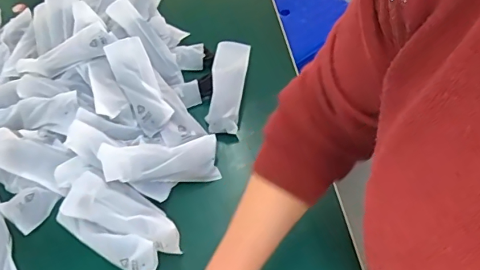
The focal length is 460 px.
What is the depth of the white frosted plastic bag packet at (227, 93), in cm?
66.6
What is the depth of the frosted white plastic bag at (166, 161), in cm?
58.3
